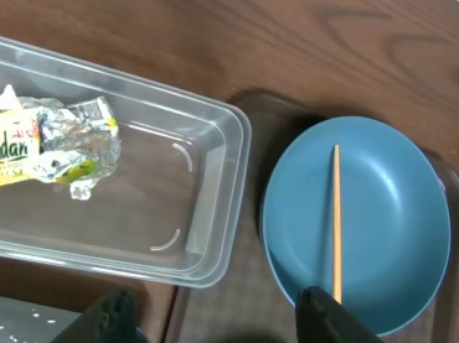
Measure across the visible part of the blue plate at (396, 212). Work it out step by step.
Real size: about 18.7 cm
Edge pixels: (268, 188), (448, 253)
Size in pixels = sqrt((448 - 268)^2 + (253 - 188)^2) = 191 px
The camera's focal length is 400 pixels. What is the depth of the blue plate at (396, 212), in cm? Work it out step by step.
Distance from the camera = focal length * real size / size in pixels = 400 * 18.7 / 191 = 39.2 cm
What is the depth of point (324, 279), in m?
0.40
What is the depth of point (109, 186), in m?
0.36
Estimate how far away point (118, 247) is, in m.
0.35
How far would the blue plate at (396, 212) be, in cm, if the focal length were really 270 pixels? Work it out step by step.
Distance from the camera = focal length * real size / size in pixels = 270 * 18.7 / 191 = 26.4 cm
